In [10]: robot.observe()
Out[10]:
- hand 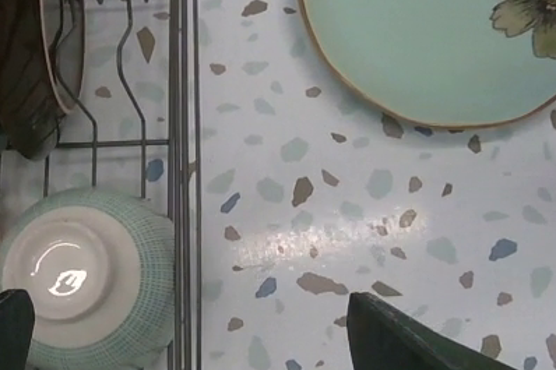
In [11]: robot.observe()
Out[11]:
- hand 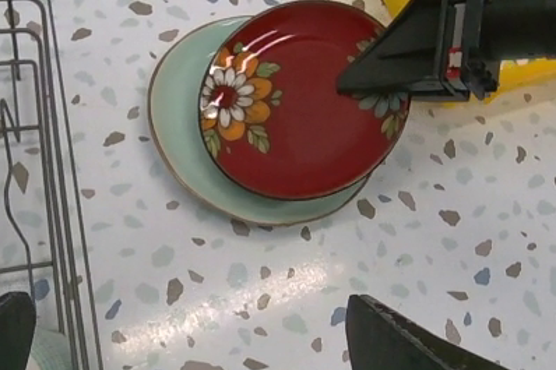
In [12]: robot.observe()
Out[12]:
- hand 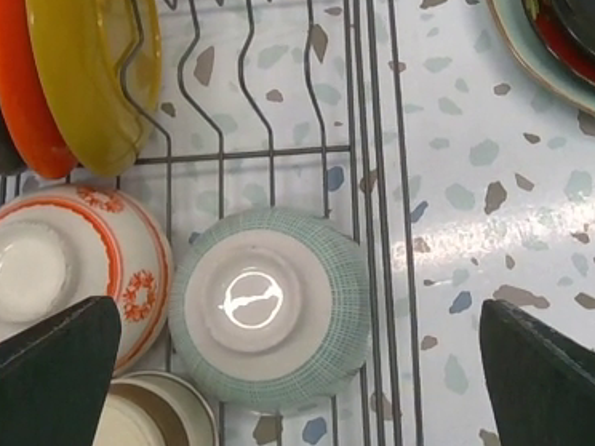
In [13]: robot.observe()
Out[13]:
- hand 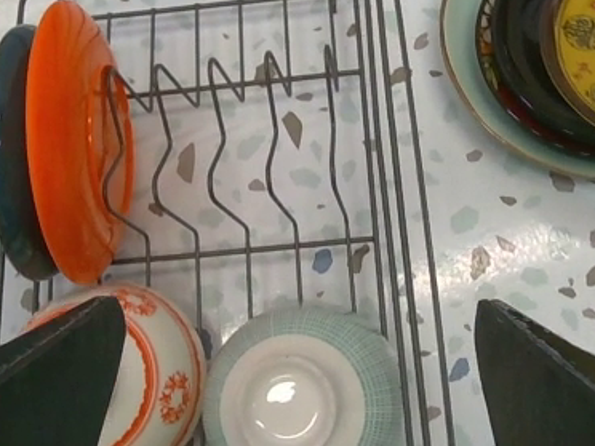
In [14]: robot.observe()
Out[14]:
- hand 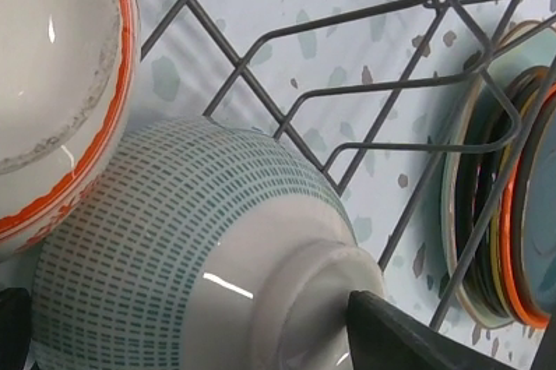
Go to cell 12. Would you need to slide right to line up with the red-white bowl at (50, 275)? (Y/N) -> N
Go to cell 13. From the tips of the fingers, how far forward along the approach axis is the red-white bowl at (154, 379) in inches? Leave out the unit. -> 2.5
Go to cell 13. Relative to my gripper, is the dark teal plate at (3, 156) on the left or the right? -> left
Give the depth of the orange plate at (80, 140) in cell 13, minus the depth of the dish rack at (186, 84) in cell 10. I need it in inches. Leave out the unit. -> -2.6
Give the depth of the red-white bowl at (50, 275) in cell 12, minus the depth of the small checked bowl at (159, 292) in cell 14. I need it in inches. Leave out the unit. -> 6.5
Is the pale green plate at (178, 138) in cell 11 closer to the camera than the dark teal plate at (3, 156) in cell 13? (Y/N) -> N
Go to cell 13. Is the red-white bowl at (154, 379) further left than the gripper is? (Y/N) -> Y
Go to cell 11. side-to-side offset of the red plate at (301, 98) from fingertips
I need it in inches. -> right 3.0
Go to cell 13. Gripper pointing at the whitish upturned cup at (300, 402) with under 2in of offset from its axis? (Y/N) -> N
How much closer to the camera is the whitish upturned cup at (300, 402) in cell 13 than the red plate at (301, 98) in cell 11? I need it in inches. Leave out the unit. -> 5.5
